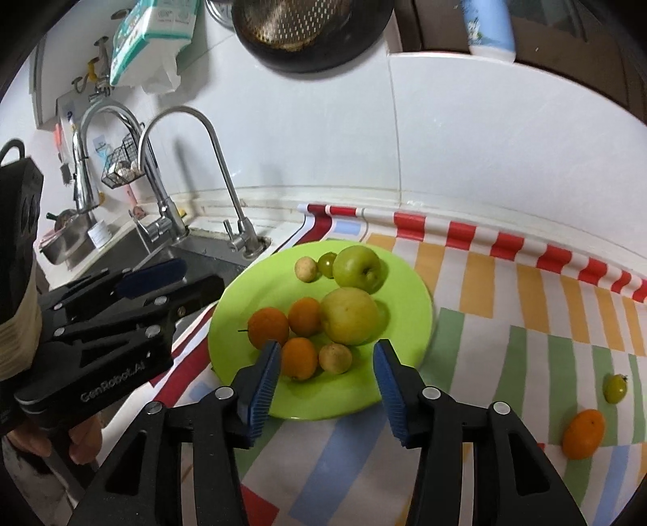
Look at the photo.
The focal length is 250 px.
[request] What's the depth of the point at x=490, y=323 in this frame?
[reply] Roughly 20.5 centimeters.
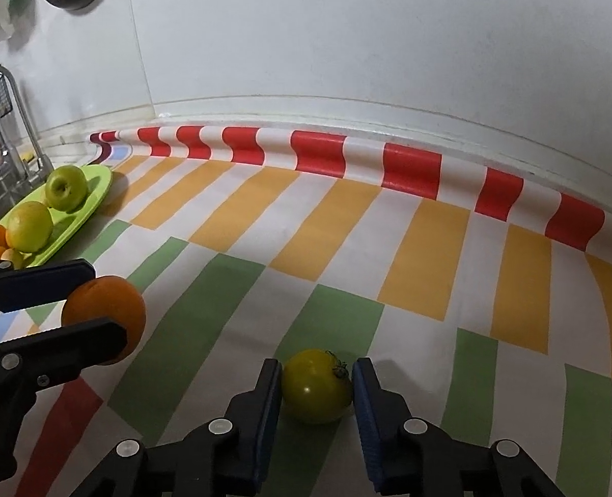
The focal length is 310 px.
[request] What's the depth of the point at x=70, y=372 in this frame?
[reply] Roughly 7.8 centimeters.
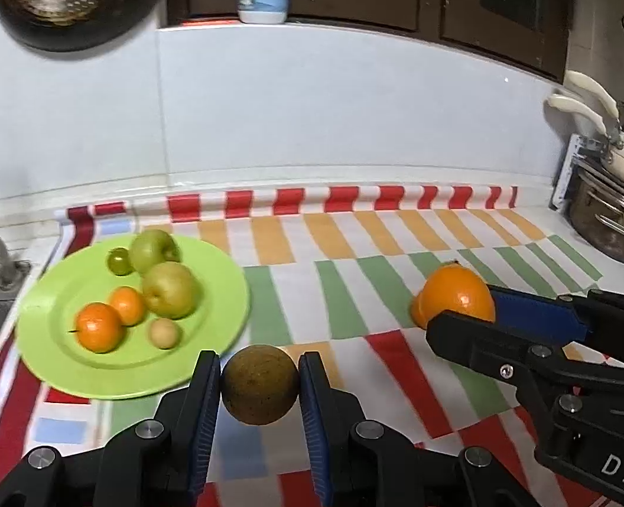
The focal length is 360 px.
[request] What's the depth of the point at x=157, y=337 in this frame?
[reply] Roughly 25.6 centimeters.
